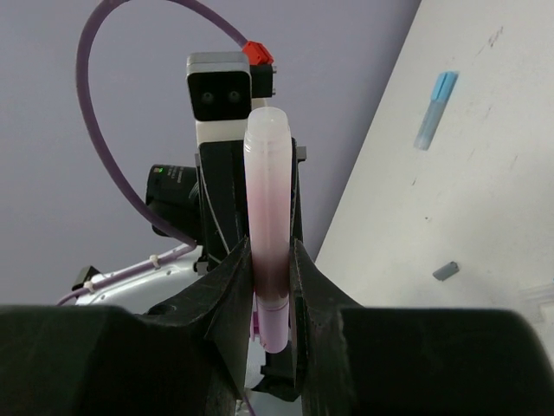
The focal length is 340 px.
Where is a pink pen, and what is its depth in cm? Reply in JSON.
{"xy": [268, 142], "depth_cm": 10.3}
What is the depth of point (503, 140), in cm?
39.1
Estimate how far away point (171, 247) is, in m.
0.754
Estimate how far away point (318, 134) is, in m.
0.748
